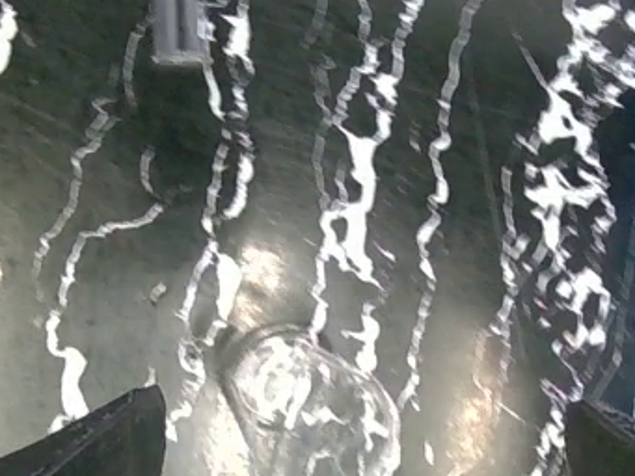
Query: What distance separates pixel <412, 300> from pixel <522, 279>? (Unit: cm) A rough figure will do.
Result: roughly 6 centimeters
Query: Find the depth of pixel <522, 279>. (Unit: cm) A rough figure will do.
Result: 35 centimeters or so.
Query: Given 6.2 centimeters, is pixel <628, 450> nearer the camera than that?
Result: no
